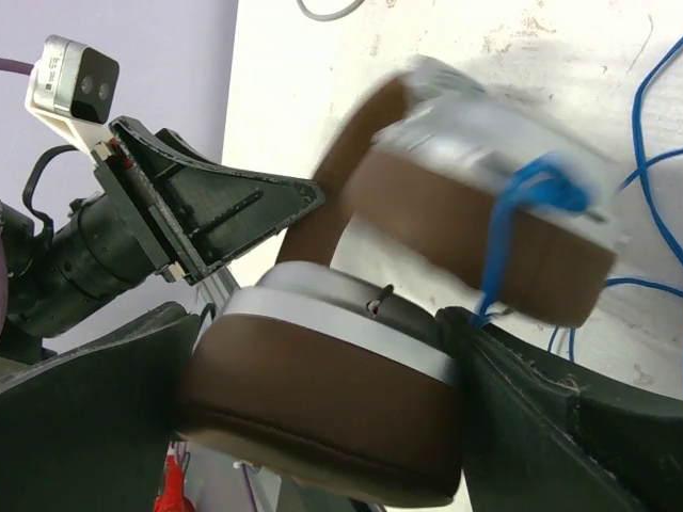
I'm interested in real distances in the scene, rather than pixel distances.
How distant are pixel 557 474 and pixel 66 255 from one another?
10.76 inches

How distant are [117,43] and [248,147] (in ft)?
0.734

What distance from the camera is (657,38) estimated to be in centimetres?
16.8

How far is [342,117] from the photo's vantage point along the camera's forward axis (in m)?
0.359

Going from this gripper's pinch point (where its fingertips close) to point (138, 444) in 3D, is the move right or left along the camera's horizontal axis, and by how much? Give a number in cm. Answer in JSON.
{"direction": "left", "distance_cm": 3.8}

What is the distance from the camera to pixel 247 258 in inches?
22.10

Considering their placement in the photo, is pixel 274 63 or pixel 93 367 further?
pixel 274 63

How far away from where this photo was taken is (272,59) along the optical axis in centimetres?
48.6

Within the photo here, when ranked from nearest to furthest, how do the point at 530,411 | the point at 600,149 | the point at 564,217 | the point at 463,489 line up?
the point at 530,411 < the point at 564,217 < the point at 600,149 < the point at 463,489

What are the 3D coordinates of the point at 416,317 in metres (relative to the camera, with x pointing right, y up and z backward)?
(0.019, -0.015, -0.118)

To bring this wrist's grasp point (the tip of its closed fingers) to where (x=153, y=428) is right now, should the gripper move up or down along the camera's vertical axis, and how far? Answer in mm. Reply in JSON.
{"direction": "down", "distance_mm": 24}

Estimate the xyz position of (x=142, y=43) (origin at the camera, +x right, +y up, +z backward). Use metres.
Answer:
(-0.259, 0.276, -0.586)

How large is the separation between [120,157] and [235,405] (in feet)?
0.625

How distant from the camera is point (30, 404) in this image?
6.8cm

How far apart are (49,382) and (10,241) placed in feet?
0.696

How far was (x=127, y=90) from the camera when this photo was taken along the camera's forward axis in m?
0.599

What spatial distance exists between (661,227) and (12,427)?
7.58 inches

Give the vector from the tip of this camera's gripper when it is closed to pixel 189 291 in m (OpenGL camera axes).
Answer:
(-0.243, -0.041, -0.607)

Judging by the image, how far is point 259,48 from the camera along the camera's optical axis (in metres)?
0.516

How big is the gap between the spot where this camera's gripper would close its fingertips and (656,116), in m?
0.141

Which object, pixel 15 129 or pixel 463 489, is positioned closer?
pixel 463 489

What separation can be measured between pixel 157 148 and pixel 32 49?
1.469ft

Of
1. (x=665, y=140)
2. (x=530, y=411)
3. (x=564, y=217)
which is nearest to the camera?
(x=530, y=411)

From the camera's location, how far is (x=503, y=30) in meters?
0.227

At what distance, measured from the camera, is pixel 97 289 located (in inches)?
10.75

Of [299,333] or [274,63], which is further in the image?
[274,63]

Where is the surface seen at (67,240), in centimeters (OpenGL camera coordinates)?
(-16.0, 0.9, -26.3)
